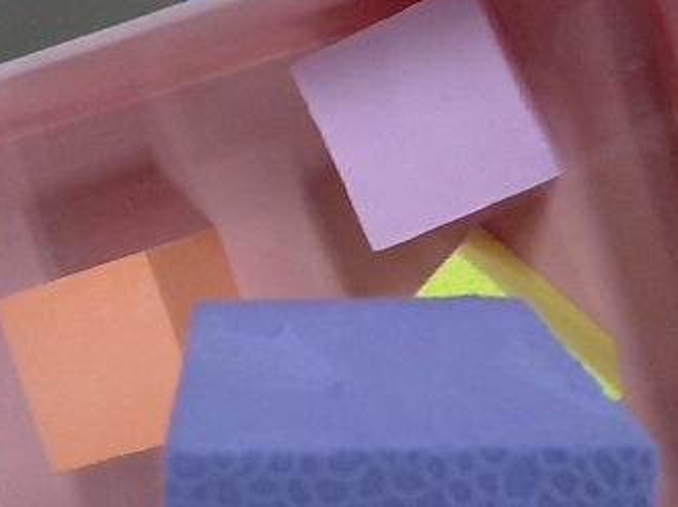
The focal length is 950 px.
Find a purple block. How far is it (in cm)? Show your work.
Location: (397, 466)
Opposite edges: (167, 469), (654, 469)
Span in pixels = 654 - 167 = 487 px
Real span: about 4.8 cm
Distance = focal length * real span / span in pixels = 950 * 4.8 / 487 = 9.4 cm
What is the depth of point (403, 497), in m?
0.09
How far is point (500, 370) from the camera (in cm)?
11.2
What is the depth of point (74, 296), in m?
0.31
